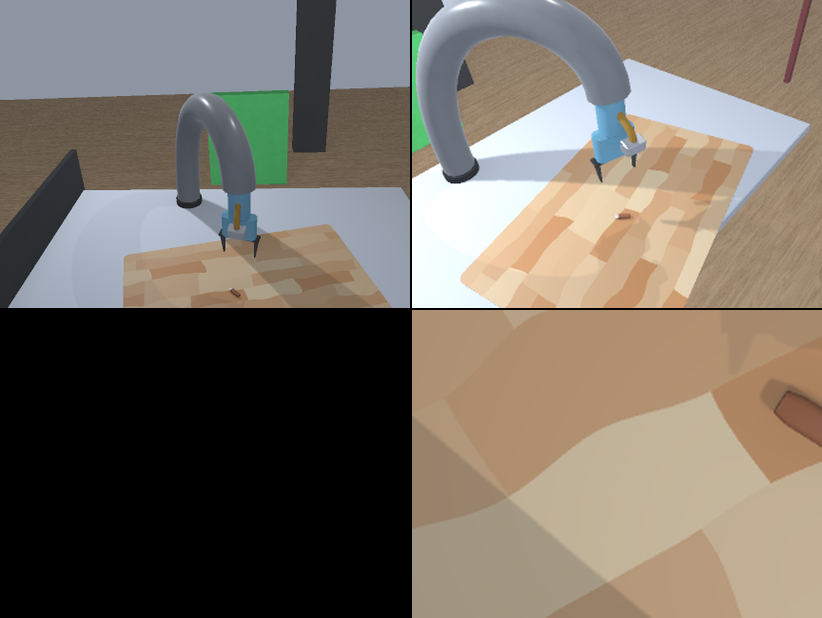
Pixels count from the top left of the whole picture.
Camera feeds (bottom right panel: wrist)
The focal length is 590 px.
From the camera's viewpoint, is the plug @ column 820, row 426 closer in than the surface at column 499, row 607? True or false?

true

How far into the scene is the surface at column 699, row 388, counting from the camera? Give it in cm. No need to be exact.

20 cm

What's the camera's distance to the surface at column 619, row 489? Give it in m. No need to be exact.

0.22 m

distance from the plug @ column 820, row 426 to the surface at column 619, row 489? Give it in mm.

75 mm

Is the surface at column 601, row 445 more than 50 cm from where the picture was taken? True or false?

false

